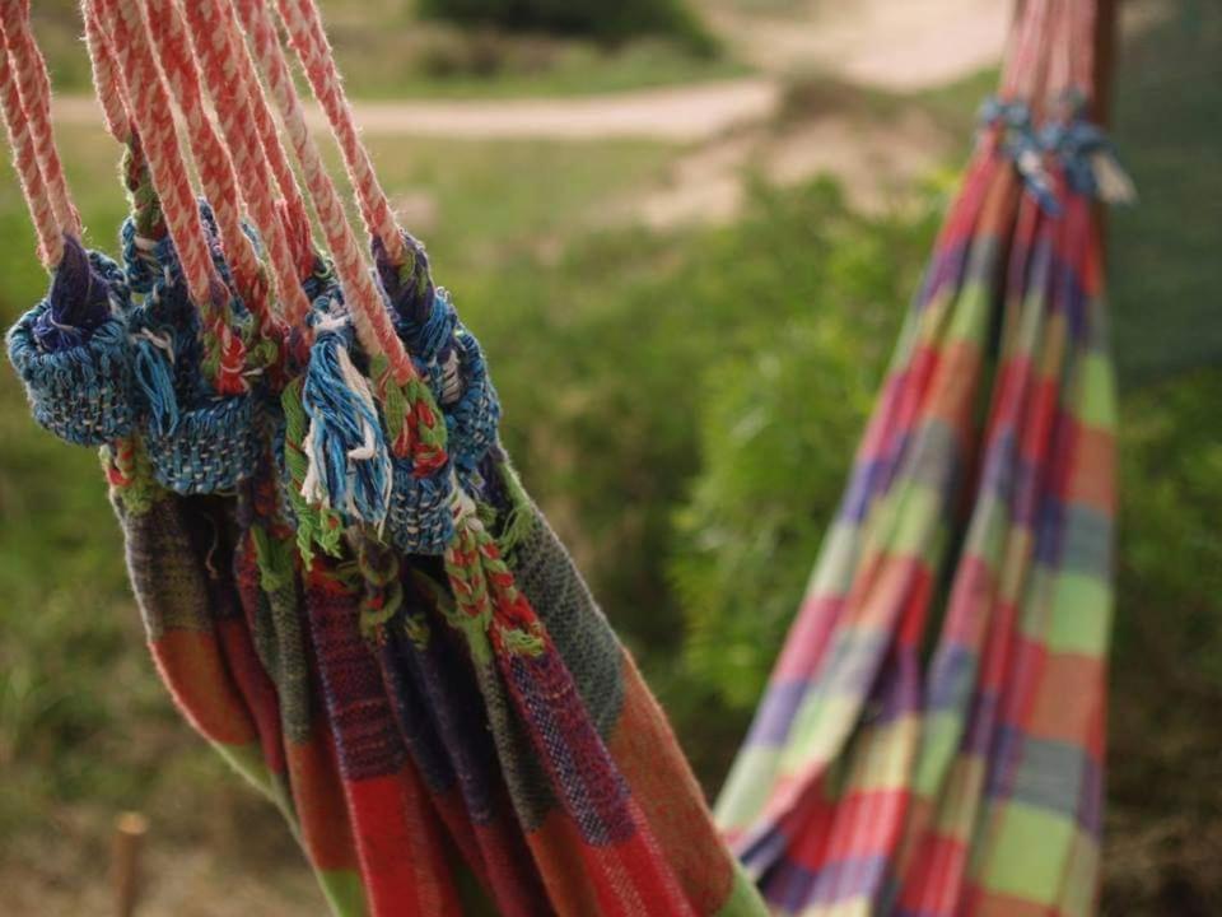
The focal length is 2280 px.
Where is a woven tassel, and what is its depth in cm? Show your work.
Pixel: (343, 437)
Endpoints: (325, 330), (358, 518)
Span in pixels = √((358 - 325)² + (518 - 330)²) = 191 px
Real span ≈ 7.0 cm
Depth = focal length × real span / span in pixels = 2280 × 7.0 / 191 = 83.6 cm
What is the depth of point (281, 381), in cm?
87.2
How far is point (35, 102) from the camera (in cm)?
83.3
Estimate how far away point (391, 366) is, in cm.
84.4
